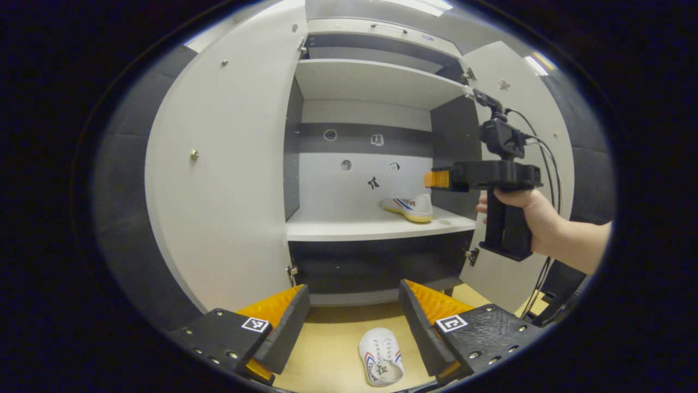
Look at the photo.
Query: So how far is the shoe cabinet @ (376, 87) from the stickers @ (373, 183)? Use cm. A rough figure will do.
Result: 37
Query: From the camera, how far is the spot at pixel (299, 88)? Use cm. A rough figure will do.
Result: 43
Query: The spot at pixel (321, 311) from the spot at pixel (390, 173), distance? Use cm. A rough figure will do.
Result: 57
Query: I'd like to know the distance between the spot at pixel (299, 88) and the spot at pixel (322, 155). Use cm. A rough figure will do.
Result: 28
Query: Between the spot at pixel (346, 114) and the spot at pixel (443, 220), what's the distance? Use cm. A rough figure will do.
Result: 49
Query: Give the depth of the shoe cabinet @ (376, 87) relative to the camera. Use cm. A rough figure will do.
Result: 44
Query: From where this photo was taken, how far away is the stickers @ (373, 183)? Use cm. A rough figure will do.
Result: 60
